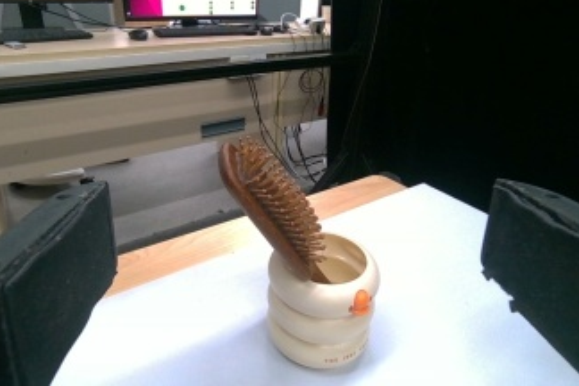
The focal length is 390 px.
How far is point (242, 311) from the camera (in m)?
0.429
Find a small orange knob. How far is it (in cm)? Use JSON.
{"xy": [360, 310], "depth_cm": 32.6}
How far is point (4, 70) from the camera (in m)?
1.126
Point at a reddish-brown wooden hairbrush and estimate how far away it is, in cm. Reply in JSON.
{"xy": [265, 190], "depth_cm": 29.2}
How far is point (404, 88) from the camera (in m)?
1.551
